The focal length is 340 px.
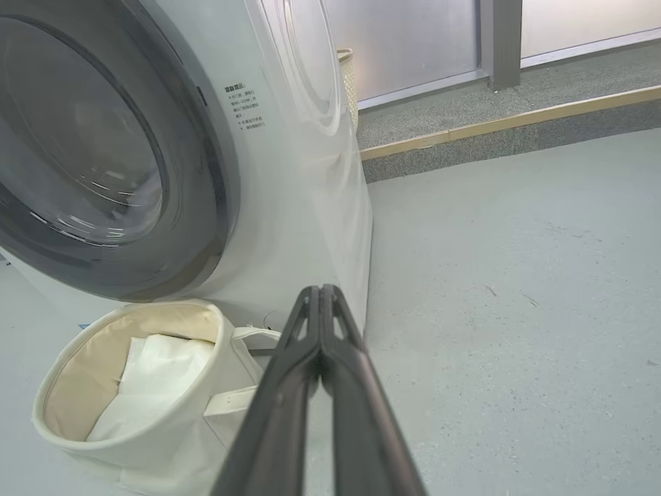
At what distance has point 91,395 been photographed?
53.5 centimetres

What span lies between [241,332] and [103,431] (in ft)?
0.877

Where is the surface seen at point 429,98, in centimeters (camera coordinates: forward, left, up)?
(110.0, -32.1, 48.6)

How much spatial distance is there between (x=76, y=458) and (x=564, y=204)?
0.986 meters

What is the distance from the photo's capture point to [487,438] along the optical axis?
46.3 cm

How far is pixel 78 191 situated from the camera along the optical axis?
0.508 metres

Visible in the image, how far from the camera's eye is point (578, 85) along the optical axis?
0.919 metres

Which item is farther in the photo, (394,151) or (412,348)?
(394,151)

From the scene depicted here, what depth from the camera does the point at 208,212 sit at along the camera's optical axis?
0.394 meters

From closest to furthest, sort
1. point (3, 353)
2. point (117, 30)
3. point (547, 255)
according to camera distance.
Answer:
point (117, 30), point (547, 255), point (3, 353)

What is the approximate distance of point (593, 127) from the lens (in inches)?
34.75

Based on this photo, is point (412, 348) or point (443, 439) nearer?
point (443, 439)

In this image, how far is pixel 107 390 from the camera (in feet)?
1.834

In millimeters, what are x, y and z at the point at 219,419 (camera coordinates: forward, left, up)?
(438, 145, -224)

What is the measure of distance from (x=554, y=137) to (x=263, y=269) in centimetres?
87.5

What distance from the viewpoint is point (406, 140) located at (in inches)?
37.51

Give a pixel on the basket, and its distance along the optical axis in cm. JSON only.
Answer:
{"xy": [158, 448], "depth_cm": 40.1}

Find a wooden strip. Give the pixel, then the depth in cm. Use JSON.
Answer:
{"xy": [570, 110], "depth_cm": 86.6}

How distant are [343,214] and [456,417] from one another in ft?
1.142
